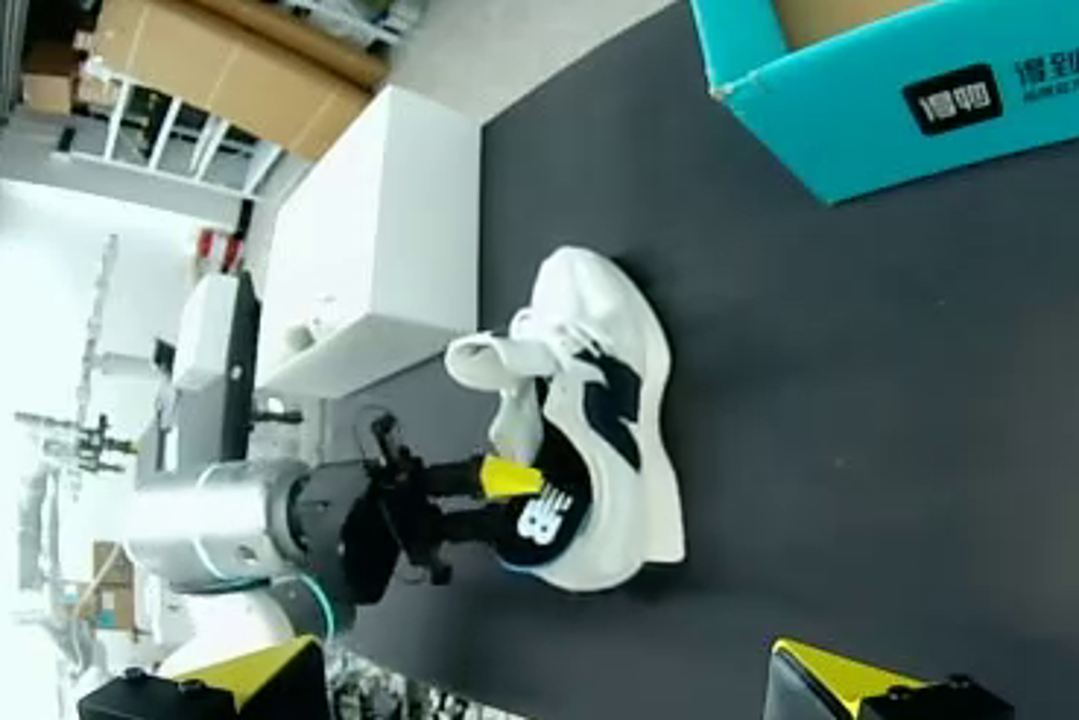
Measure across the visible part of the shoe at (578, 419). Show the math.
Physical size ≈ 13.6 cm
Endpoints: (491, 443), (661, 397)
Size in pixels = √((661 - 491)² + (443 - 397)²) = 176 px
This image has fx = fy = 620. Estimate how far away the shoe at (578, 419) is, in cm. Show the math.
Depth = focal length · physical size / size in pixels = 620 · 13.6 / 176 = 47.9 cm
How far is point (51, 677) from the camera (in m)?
1.272
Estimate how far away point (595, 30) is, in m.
1.806
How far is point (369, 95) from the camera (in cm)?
312.0
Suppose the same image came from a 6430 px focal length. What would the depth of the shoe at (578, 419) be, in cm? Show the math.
Depth = focal length · physical size / size in pixels = 6430 · 13.6 / 176 = 496.9 cm
